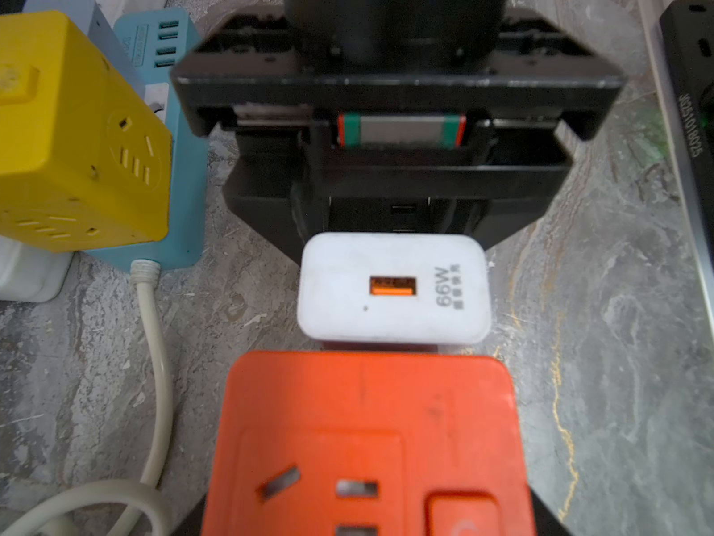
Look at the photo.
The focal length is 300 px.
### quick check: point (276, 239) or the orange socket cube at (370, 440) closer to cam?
the orange socket cube at (370, 440)

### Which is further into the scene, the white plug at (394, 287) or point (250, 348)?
point (250, 348)

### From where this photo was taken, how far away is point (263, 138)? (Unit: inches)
3.4in

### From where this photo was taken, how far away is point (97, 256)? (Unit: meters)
0.154m

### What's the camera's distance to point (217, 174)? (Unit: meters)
0.195m

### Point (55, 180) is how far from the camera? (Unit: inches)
3.9in

